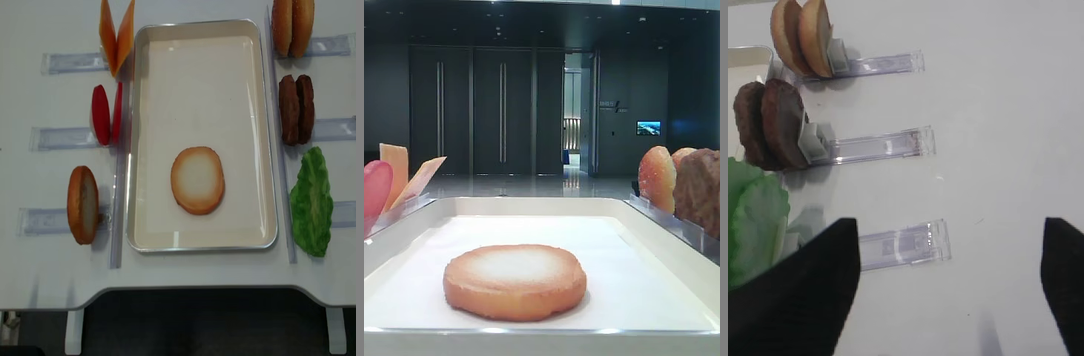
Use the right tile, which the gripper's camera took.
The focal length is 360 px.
(1) lateral delta fingertips to the meat patties at (767, 122)
(in millimetres) Roughly is fine.
Solution: Left 162 mm
(2) Side of the bun halves at (803, 35) with respect to the end effector: left or right?
Solution: Left
(3) The lettuce at (745, 218): left or right of the hand?
Solution: Left
(4) vertical distance from gripper axis to the bun halves at (803, 35) (gripper frame) in millimetres? Roughly is fine.
Solution: Up 53 mm
(5) What's the camera's distance to the meat patties at (767, 122) in millimetres? Roughly is fine.
Solution: 326 mm
